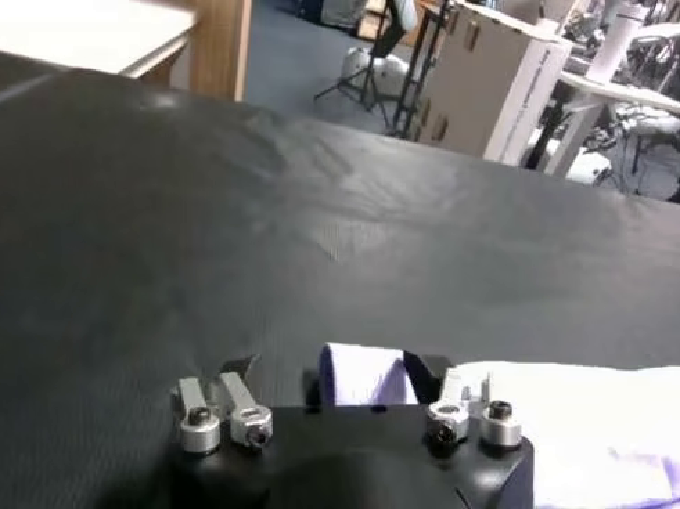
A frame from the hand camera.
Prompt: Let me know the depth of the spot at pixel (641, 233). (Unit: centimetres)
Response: 50.1 cm.

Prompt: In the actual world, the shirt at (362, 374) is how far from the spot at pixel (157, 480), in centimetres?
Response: 11.1 cm.

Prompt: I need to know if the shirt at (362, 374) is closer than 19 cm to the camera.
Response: No.

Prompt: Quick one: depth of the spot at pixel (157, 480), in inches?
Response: 6.9 in.

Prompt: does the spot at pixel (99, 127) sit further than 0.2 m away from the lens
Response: Yes.

